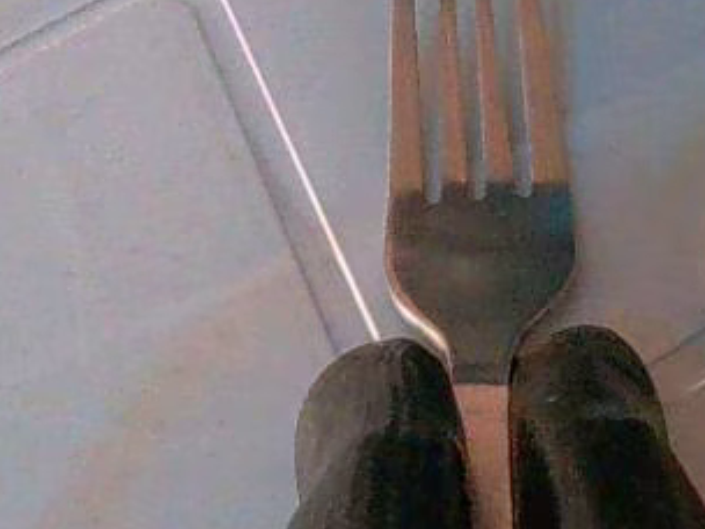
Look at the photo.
how far away is the spot at x=604, y=40 from the camera in this shot
(1) 26.8 centimeters
(2) 12.7 centimeters
(2)

camera to the spot at x=601, y=309 longer than camera to the spot at x=643, y=407?
(1) Yes
(2) No
(1)

i need the depth for the spot at x=163, y=172
(1) 23.4 centimeters
(2) 13.4 centimeters
(2)

Please identify which of the spot at x=1, y=277 and the spot at x=696, y=353 is nearest the camera.
(1) the spot at x=696, y=353
(2) the spot at x=1, y=277
(1)

What is the distance between the camera and the spot at x=448, y=279?
(1) 7.6 centimeters
(2) 3.5 centimeters
(3) 11.3 centimeters
(4) 5.2 centimeters
(3)

